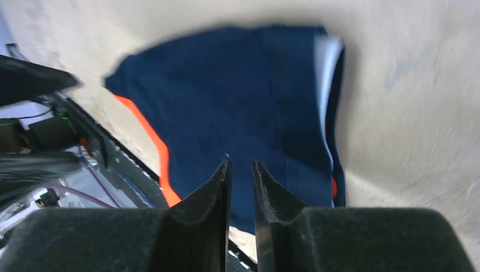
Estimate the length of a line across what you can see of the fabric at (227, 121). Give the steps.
Physical size ≈ 16.5 cm
Edge pixels: (210, 30), (248, 231)
Apparent size = √((248 - 210)² + (231 - 30)²) = 205 px
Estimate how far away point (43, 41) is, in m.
0.399
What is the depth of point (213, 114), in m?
0.194
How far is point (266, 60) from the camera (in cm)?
14.5
